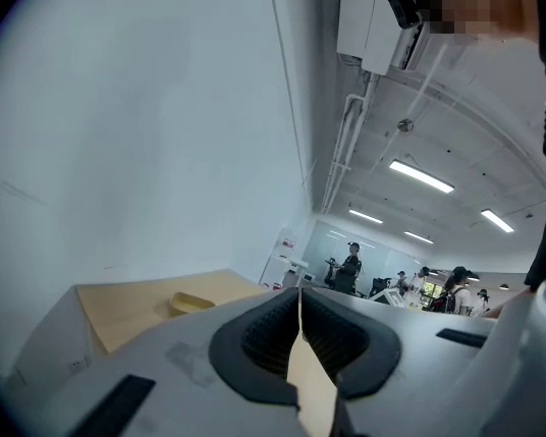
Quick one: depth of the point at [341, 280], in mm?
roughly 2129 millimeters
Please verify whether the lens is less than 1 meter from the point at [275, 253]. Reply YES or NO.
NO
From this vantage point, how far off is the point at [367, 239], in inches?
roughly 161.3 inches
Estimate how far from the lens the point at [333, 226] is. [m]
roughly 4.436 meters
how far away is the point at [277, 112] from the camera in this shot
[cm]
roughly 92.5 centimeters
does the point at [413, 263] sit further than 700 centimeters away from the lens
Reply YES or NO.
NO
